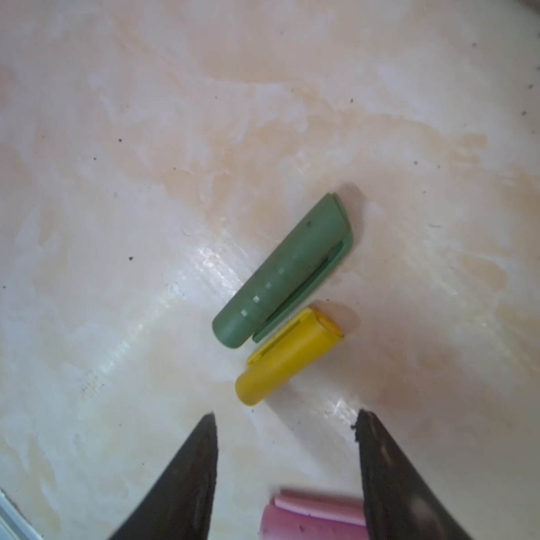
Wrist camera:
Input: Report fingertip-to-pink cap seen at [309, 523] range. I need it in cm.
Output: 4.5 centimeters
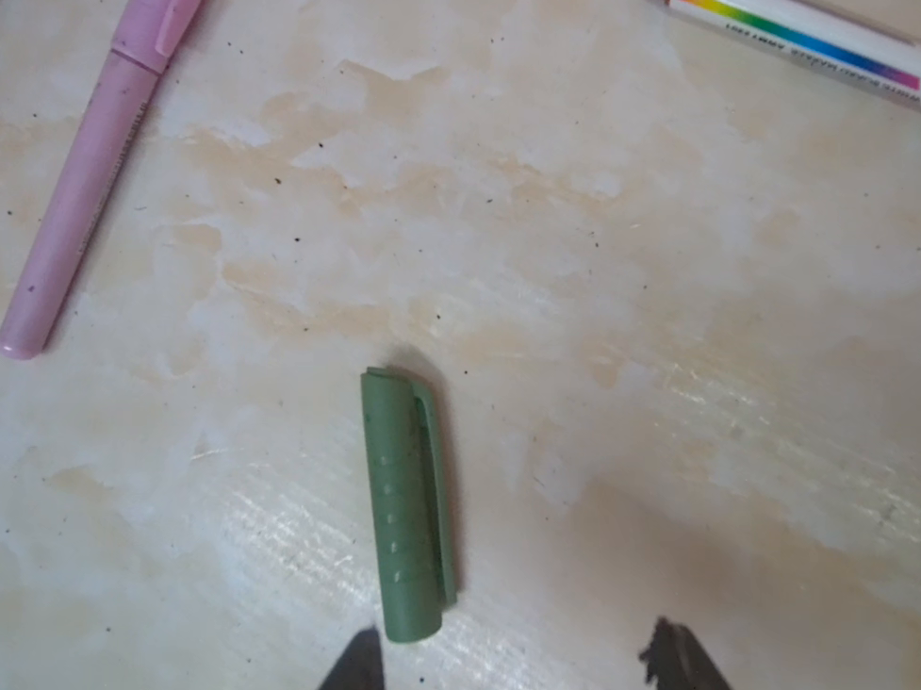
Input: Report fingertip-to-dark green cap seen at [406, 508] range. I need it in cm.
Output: 5.6 centimeters
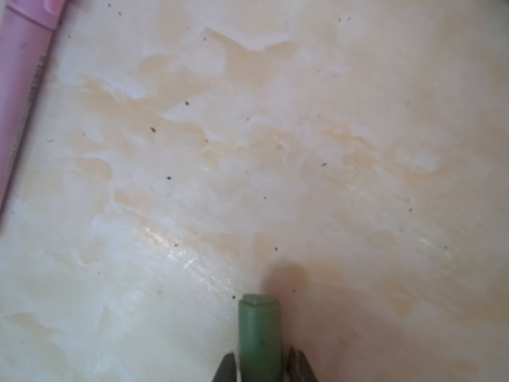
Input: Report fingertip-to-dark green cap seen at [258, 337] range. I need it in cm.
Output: 1.6 centimeters
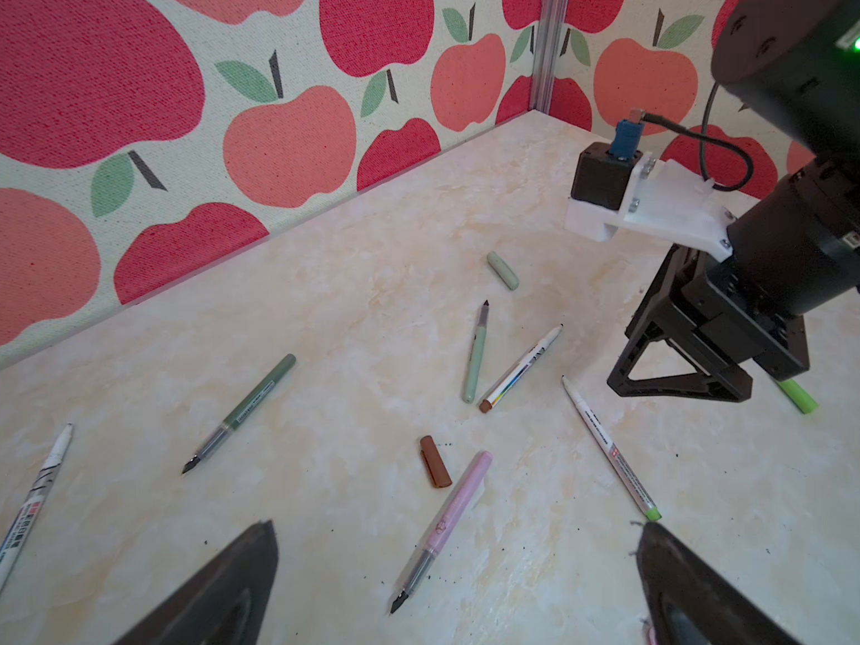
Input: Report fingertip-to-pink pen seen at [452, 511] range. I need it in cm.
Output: 20.3 centimeters
